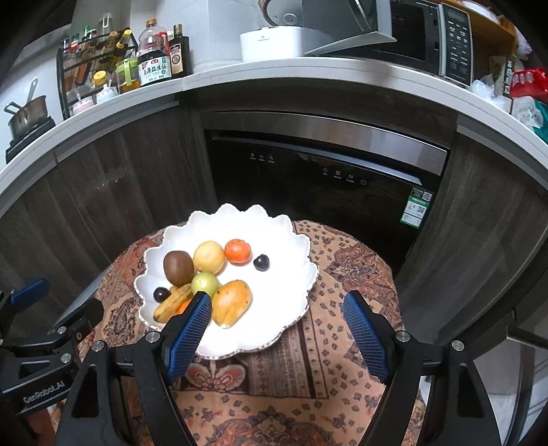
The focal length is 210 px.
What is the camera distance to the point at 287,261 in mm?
352

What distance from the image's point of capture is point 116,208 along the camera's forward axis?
421mm

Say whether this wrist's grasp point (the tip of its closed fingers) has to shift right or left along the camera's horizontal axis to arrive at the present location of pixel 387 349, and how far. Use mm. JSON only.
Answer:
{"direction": "right", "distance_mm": 42}

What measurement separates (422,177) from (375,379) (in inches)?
13.54

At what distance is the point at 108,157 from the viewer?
0.353m

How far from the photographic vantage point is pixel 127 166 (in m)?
0.408

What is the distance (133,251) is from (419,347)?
0.531 metres

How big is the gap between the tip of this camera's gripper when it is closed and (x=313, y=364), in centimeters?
18.9

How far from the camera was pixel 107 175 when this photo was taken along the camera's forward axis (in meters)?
0.368

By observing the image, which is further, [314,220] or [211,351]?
[314,220]

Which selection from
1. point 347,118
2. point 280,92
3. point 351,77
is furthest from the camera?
point 280,92

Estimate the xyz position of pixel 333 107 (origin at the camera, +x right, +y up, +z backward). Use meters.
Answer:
(0.103, 0.235, -0.325)

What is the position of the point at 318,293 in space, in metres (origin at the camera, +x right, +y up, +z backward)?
(0.068, -0.093, -0.335)

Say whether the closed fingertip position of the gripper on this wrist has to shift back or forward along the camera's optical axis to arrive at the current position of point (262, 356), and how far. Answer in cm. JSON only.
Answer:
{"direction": "forward", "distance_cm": 13.3}

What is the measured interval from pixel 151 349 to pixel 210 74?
20.63 inches

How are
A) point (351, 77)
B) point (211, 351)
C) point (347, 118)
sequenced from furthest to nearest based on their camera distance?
1. point (347, 118)
2. point (351, 77)
3. point (211, 351)

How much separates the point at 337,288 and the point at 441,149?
1.001 feet

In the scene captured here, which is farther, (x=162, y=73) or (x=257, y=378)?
(x=162, y=73)

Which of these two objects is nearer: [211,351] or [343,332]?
[211,351]

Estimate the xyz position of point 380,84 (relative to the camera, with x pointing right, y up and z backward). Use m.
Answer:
(0.158, 0.231, -0.234)

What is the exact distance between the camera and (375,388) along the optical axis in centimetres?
20.7

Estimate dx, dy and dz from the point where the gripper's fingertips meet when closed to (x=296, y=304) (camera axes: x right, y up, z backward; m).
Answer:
(0.025, -0.054, -0.140)

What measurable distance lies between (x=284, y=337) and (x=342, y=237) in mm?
240

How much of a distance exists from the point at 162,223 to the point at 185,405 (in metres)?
0.513

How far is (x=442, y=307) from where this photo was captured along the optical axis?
442mm

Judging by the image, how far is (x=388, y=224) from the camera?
41.0 cm

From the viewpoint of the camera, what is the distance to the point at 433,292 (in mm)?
435
